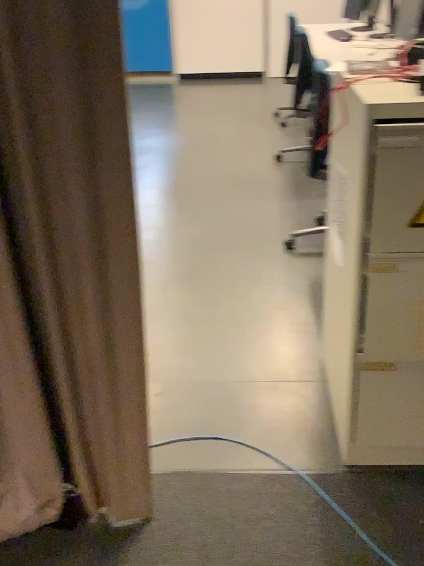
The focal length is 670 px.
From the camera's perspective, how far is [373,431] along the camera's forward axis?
2.04 meters

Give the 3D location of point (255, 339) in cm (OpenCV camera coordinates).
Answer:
(18, 23, 277)

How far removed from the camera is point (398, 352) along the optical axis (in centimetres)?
187

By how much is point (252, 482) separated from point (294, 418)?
0.33 metres

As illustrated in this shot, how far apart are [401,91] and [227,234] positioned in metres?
2.16

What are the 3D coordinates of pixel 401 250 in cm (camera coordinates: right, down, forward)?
(49, -8, 172)

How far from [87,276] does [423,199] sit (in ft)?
2.77

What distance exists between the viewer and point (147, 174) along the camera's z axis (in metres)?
4.81

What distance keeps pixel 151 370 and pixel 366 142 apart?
132 centimetres

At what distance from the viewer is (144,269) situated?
3393 mm

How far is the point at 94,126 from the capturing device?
1439mm

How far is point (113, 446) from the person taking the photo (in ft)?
6.01

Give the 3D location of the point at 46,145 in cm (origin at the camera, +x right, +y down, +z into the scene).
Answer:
(-36, -29, 144)

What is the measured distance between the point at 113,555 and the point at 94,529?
105 mm

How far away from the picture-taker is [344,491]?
200cm

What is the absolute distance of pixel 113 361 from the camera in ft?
5.62

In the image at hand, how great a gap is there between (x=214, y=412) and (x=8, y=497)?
0.78 m

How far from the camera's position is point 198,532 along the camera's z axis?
1879 millimetres
